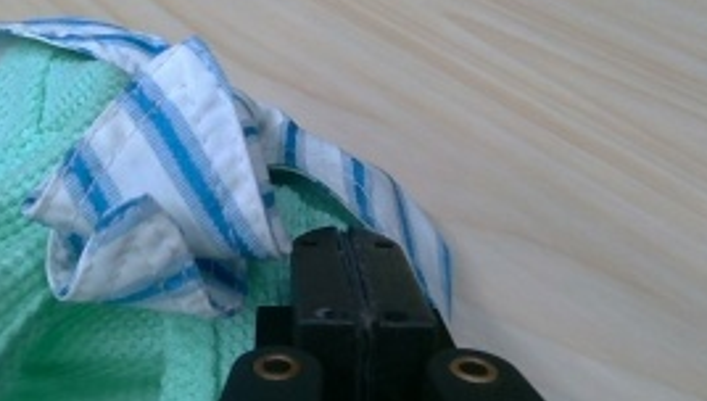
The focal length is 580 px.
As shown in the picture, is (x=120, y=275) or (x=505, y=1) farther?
(x=505, y=1)

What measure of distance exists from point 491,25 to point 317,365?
0.146 m

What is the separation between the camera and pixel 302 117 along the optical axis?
0.540ft

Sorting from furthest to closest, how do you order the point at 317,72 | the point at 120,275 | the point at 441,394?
the point at 317,72 → the point at 120,275 → the point at 441,394

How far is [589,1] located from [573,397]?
12.5 cm

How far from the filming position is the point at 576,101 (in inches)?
6.70

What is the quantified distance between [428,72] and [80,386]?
12.7cm

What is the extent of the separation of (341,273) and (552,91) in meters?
0.113

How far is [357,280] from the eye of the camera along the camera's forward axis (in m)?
0.082

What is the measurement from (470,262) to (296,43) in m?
0.087

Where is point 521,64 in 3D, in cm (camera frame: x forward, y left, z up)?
(17.7, -4.8, 3.9)

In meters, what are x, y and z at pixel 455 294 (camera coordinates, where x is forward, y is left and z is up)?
(0.138, -0.023, -0.022)

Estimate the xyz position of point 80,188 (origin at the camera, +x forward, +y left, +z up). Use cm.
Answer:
(9.2, 4.6, 0.2)

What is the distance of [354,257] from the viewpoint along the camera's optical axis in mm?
89

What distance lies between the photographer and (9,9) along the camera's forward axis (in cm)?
18.6

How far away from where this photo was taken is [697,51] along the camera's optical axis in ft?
0.593

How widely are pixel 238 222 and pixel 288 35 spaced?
10.5 centimetres

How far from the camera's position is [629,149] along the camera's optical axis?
0.162m

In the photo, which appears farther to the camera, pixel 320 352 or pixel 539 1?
pixel 539 1

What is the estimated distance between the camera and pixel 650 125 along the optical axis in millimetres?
166

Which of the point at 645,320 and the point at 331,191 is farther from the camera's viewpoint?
the point at 645,320

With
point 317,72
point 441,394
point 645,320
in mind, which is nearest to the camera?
point 441,394

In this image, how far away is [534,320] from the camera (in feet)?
0.446
